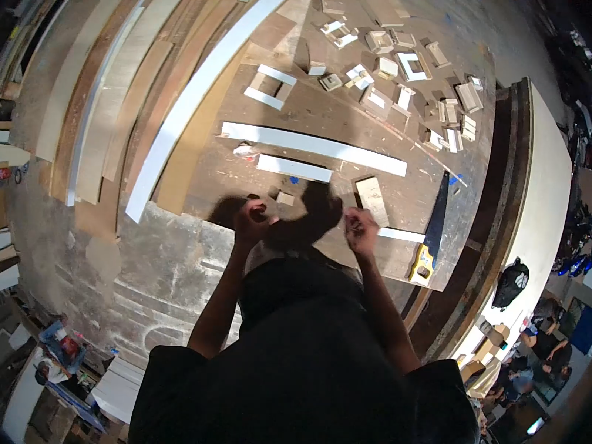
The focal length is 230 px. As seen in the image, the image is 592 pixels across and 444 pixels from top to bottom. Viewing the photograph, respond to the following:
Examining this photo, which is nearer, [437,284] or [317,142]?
[317,142]

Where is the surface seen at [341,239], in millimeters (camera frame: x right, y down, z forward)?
(134, 52, 667)

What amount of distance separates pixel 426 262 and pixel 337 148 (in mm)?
484

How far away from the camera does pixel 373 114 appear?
1.931 feet

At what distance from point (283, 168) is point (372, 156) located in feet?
0.861

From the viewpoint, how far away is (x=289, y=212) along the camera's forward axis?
2.075ft

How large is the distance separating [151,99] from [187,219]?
2.913 ft

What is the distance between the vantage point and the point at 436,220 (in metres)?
0.675

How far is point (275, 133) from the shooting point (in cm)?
59.2

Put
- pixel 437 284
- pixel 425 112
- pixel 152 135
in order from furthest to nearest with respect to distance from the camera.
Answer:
pixel 437 284 → pixel 425 112 → pixel 152 135

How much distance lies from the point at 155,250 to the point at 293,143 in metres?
1.235

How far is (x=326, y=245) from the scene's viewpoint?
66.1 cm

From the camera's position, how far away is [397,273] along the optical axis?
705 mm

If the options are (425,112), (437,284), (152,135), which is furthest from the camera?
(437,284)

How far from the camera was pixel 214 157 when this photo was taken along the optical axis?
59.2 centimetres

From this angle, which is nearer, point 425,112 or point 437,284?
point 425,112

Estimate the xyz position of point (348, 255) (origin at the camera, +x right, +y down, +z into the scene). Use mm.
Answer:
(159, 102, 682)

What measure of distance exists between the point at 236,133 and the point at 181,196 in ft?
0.776

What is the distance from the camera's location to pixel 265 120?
0.583 meters

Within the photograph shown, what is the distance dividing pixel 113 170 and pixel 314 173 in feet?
1.936

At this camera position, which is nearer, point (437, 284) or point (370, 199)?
point (370, 199)

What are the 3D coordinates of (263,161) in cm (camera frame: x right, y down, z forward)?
(-8.5, -16.3, 59.8)

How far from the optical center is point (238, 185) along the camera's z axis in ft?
2.007
